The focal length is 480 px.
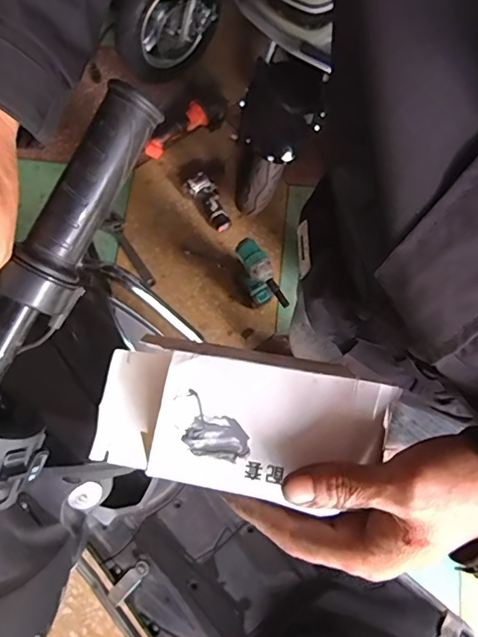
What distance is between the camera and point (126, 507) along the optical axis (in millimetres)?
603

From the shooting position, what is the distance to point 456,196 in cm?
21.2

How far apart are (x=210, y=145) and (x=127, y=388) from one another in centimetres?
142.5

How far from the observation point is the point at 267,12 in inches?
41.66

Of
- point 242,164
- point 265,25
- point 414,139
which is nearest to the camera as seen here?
point 414,139

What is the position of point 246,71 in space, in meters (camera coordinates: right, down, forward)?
(0.026, -0.916, 1.796)

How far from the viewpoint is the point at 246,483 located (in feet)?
0.883

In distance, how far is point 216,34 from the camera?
1.691 metres

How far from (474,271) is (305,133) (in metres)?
1.156

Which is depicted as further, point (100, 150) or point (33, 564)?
point (33, 564)

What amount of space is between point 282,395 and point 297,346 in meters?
0.599

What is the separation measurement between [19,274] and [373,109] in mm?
209

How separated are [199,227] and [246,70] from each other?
706mm

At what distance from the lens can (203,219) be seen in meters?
1.520

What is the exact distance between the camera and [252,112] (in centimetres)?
126.9

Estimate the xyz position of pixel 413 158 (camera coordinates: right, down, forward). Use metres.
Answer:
(0.077, -0.071, 0.214)

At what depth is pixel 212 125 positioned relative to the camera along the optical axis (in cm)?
161.2

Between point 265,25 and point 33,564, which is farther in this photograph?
point 265,25

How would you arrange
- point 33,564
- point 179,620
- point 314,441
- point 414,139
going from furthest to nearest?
point 179,620 > point 33,564 > point 314,441 > point 414,139

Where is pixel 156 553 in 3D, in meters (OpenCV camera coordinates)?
(-0.162, 0.465, 0.955)

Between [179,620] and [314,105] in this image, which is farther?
[314,105]

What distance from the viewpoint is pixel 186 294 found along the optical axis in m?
1.454

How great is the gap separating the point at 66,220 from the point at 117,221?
1301 mm
